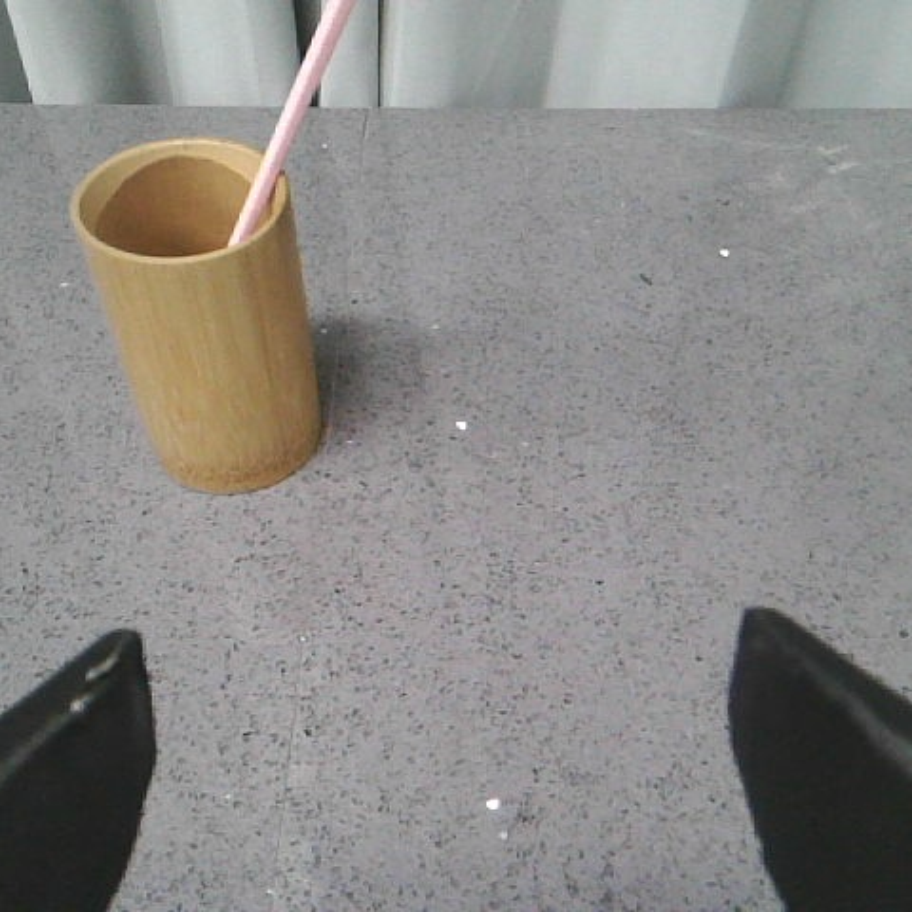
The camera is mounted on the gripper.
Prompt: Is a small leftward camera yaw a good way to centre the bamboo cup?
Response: Yes

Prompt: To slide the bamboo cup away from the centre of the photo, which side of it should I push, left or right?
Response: Right

